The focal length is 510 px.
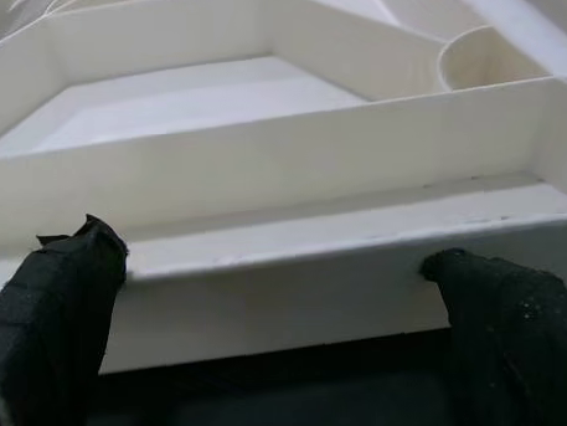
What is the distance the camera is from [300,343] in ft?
0.373

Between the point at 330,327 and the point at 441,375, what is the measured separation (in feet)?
0.099

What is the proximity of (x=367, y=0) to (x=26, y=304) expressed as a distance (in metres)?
0.231

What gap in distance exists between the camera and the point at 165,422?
0.380ft

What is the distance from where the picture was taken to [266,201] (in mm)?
147

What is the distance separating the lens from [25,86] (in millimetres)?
191

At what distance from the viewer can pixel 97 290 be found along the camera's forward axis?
8.5 centimetres

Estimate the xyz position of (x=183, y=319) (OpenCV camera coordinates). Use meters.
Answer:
(-0.021, 0.022, 0.103)

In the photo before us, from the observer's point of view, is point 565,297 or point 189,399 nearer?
point 565,297

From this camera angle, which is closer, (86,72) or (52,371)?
(52,371)

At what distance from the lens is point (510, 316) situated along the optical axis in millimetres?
76

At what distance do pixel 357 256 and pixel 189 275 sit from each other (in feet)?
0.105

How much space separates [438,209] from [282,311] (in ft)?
0.204

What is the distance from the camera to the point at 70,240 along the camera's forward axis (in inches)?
3.54

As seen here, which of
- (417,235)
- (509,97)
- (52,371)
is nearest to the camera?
(52,371)

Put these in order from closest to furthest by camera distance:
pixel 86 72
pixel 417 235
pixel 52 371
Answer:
pixel 52 371
pixel 417 235
pixel 86 72

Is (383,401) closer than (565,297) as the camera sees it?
No

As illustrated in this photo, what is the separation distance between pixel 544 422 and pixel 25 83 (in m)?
0.198

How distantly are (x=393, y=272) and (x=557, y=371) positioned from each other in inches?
1.44

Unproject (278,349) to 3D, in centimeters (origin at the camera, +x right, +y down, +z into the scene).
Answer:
(-0.1, 3.0, 11.4)

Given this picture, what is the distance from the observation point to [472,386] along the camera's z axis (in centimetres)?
8.5

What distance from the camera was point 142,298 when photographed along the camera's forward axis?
98 mm

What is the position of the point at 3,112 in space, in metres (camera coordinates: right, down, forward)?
(-0.106, -0.038, 0.184)
